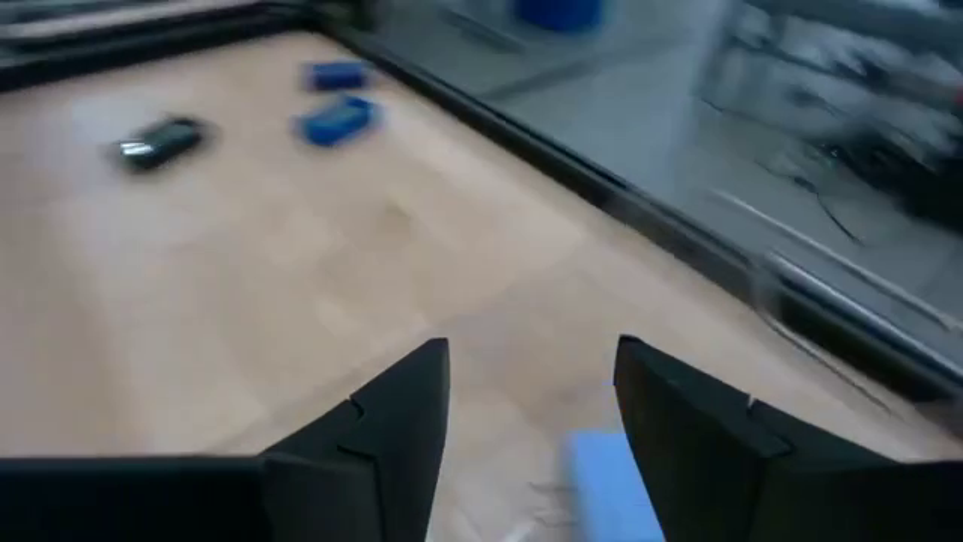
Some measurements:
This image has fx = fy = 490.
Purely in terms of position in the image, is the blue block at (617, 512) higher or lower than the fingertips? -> lower
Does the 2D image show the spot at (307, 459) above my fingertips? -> no
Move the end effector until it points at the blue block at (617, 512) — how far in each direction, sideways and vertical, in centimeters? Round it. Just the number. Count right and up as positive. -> (4, -9)
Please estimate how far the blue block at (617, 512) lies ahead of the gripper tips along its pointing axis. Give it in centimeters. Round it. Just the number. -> 4
